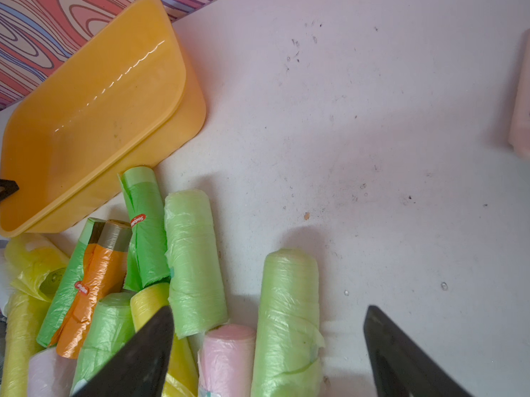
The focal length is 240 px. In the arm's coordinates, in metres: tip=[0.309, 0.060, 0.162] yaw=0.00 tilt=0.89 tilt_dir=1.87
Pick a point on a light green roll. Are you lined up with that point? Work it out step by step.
Light green roll: at (285, 321)
Spot straight below the gripper: (319, 301)
Error right in the picture ≈ -0.027 m
Error up in the picture ≈ -0.014 m
Picture right, in the arm's axes = (cos(yaw), sin(yaw)) = (cos(0.00), sin(0.00)) = (1.000, 0.000)
Picture up, in the arm's axes = (-sin(yaw), cos(yaw)) = (0.000, 1.000)
Move = error right × picture right + error up × picture up = -0.027 × (1.000, 0.000) + (-0.014) × (0.000, 1.000) = (-0.027, -0.014) m
Goal = tip + move = (0.309, 0.060) + (-0.027, -0.014) = (0.282, 0.046) m
Length of the move = √((-0.027)² + (-0.014)²) = 0.030 m
Lined up (within 0.02 m)? 0.030 ≥ 0.02, so no
